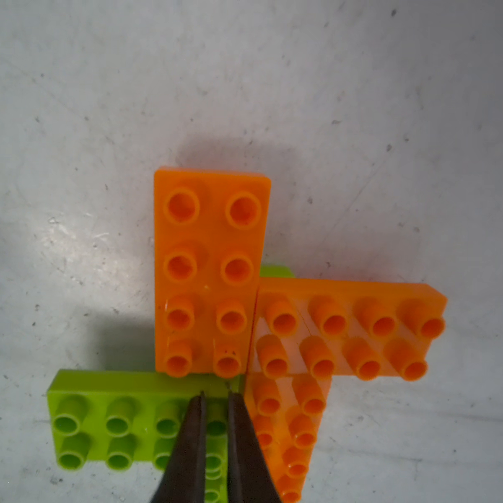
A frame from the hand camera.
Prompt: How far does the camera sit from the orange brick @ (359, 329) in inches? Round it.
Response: Close to 4 in.

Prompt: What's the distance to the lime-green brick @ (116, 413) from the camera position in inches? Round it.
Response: Close to 4 in.

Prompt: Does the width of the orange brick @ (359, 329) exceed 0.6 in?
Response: Yes

